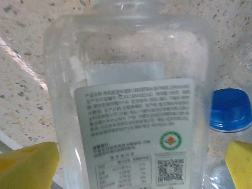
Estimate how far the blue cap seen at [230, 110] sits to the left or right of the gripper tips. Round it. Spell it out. Six centimetres to the right.
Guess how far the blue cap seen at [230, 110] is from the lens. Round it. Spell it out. Eleven centimetres.
